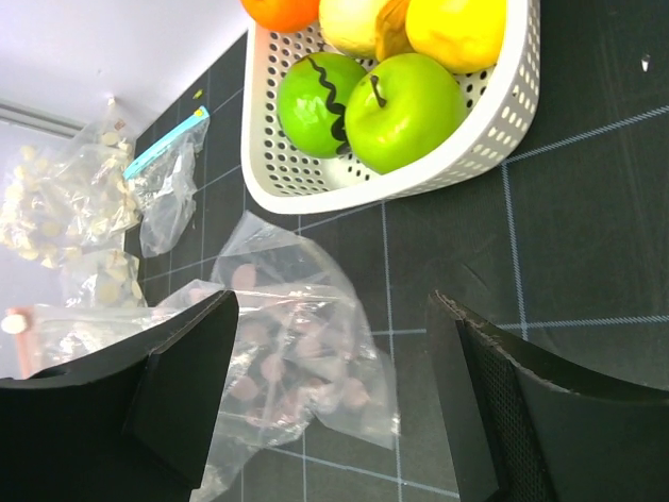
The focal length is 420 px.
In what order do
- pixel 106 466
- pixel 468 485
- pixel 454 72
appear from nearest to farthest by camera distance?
pixel 106 466, pixel 468 485, pixel 454 72

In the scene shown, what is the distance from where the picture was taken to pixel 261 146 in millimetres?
354

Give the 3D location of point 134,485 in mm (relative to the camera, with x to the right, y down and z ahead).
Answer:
(-38, 45, 79)

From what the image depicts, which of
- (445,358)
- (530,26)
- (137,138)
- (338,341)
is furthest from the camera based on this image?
(137,138)

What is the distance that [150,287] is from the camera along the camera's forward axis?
0.684 m

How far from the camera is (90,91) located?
2.367 feet

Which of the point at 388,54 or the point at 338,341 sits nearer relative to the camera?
the point at 388,54

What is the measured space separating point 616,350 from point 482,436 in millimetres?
171

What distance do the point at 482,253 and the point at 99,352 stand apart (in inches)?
9.60

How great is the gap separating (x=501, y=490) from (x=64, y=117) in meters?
0.956

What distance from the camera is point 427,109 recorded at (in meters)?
0.246

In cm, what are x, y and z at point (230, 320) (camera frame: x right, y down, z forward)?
(-3.5, 2.3, 14.0)

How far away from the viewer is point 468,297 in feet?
0.925

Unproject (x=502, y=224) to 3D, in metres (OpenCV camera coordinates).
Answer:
(0.110, -0.017, 0.271)

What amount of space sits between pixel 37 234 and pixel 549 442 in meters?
0.880

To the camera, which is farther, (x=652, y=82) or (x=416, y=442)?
(x=416, y=442)

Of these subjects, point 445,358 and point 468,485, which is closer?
point 468,485

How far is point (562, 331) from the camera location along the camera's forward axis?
23.7 cm

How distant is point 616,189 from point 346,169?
21.2cm

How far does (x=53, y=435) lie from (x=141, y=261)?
2.410ft

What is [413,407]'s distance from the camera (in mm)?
303

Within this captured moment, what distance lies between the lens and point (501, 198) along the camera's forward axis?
10.76 inches

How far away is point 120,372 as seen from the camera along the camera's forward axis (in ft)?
0.238
